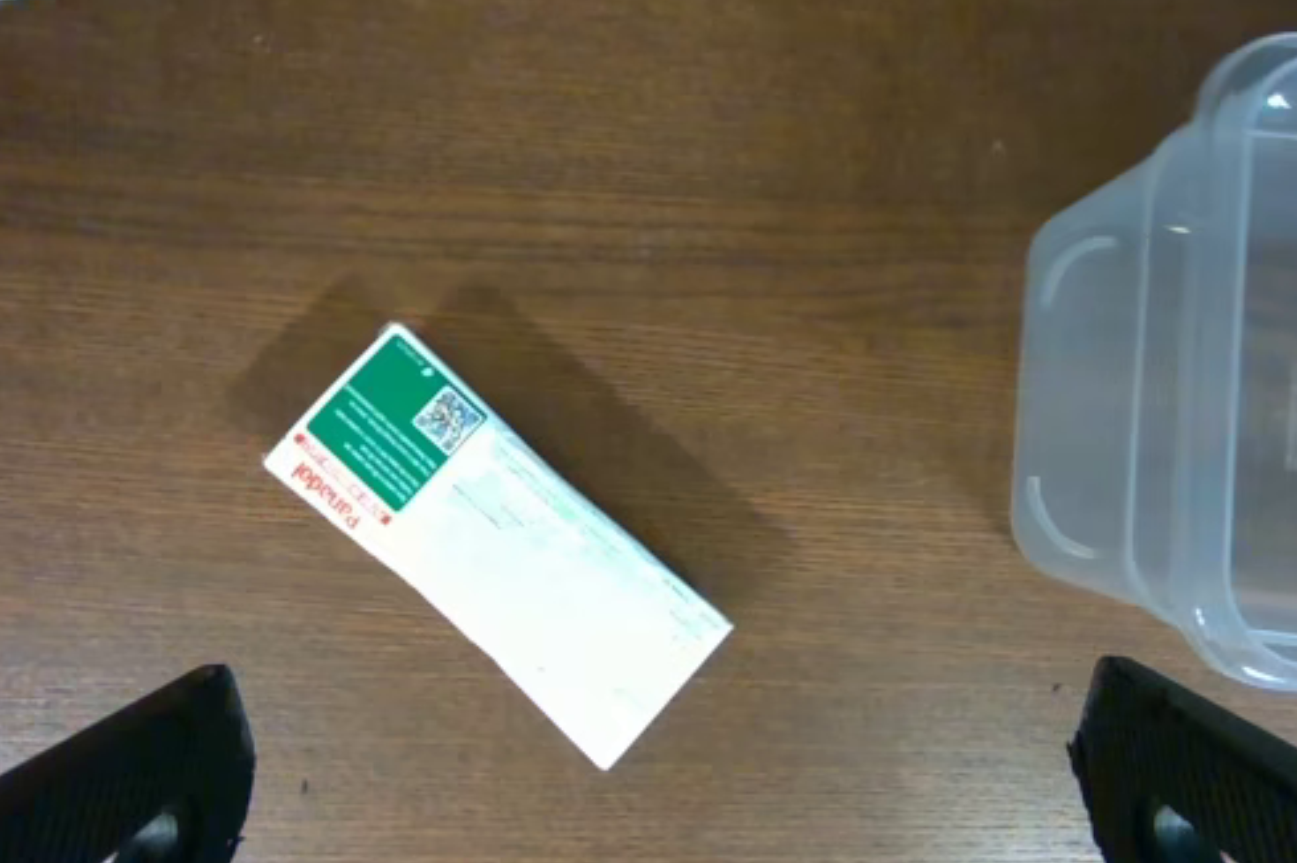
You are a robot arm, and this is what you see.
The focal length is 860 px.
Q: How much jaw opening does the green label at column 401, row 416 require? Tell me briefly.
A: About 1.3 inches.
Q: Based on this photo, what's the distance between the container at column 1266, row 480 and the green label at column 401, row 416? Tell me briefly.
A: Around 10.4 inches.
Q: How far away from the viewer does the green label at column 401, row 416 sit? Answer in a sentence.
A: The depth is 8.8 inches.
